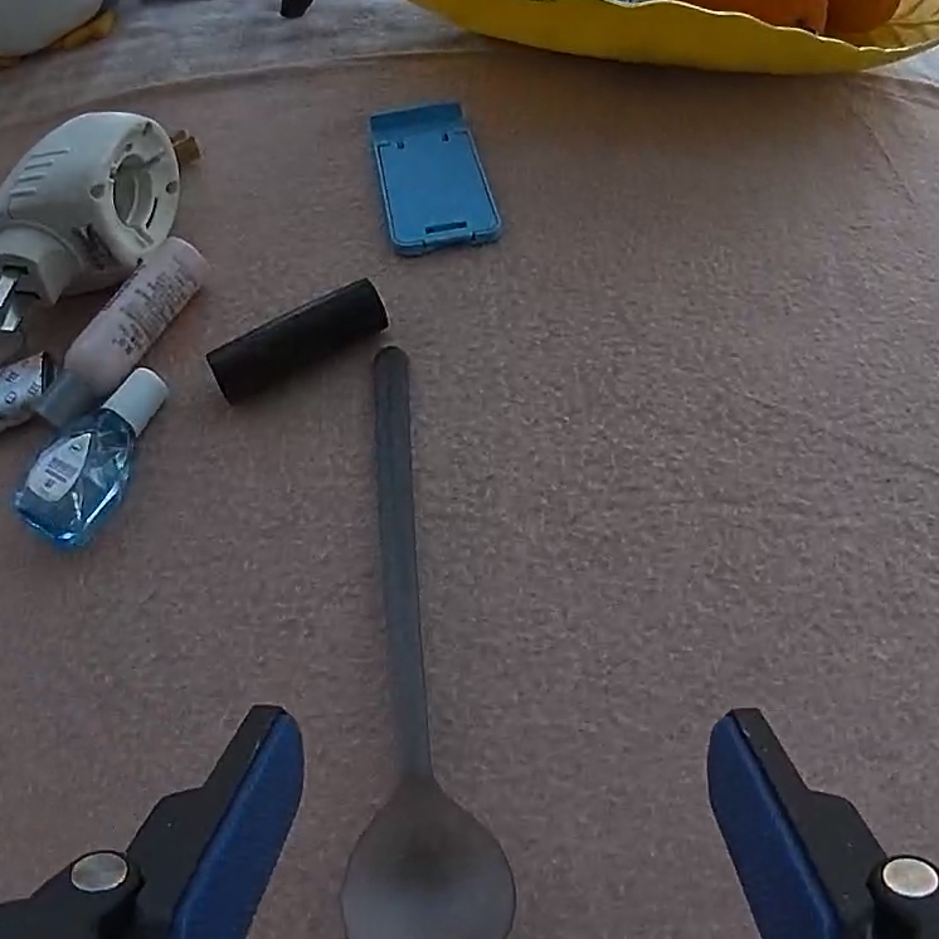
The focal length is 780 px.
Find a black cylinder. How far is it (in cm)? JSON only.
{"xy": [297, 358], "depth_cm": 20.9}
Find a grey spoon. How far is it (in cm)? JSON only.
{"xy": [417, 715], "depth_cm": 16.9}
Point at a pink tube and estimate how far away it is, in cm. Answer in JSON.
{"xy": [140, 310], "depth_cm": 21.0}
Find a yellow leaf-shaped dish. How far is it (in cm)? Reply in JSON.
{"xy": [661, 20], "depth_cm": 23.4}
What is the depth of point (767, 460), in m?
0.202
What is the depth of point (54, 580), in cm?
18.7
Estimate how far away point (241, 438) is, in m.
0.207
